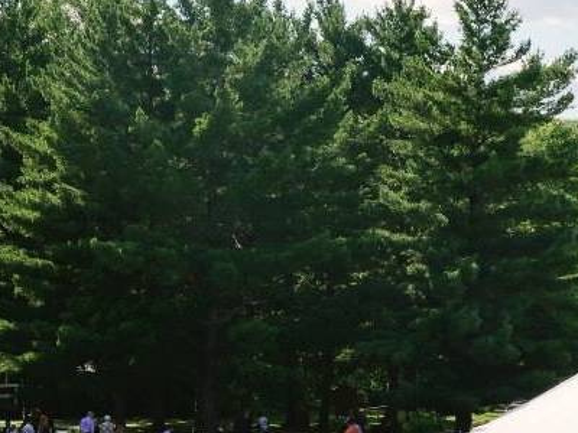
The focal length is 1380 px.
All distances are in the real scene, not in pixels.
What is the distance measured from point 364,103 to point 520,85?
10.5 metres

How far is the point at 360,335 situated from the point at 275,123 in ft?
19.8

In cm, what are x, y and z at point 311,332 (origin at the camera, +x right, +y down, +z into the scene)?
(60, 305, 3636)

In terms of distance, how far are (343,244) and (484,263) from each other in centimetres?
381

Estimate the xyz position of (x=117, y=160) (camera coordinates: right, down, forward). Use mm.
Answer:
(-4348, -1425, 35578)

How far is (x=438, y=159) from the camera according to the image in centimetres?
3608

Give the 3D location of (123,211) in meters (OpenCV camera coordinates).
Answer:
(-4.37, -0.14, 37.03)

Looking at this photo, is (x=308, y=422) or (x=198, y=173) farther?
(x=308, y=422)

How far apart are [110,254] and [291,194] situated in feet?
16.3

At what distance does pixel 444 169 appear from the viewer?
3605 centimetres

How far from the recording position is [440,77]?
3611 centimetres

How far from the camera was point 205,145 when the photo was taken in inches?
1389

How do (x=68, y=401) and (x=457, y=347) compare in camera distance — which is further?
(x=68, y=401)

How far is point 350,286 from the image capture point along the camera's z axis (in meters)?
37.1

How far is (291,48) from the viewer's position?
37292 mm

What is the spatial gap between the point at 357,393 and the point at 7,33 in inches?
705

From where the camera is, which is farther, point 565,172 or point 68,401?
point 68,401

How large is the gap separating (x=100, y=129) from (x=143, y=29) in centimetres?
345

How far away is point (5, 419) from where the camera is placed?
162ft

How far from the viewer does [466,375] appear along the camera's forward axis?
115 feet

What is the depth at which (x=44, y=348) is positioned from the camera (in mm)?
36054
